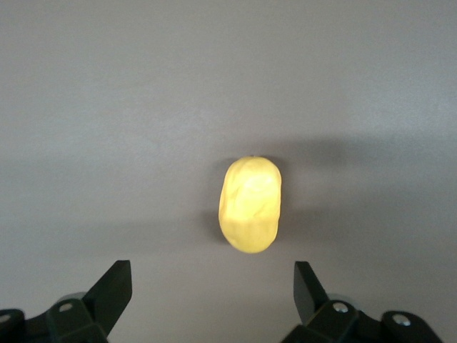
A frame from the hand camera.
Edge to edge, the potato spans 5 cm.
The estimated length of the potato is 8 cm.
